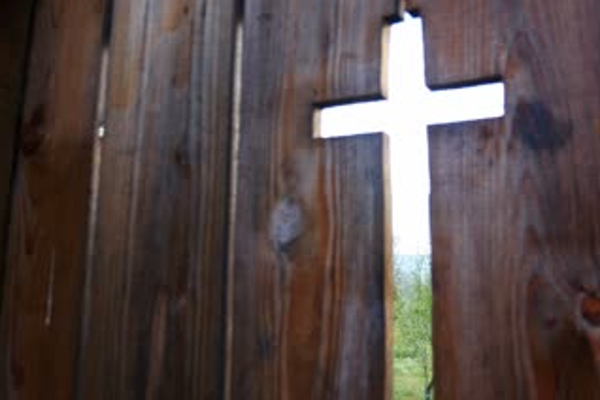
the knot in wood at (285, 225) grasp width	22 mm.
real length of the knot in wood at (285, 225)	38 mm.
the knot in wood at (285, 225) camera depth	535 mm.
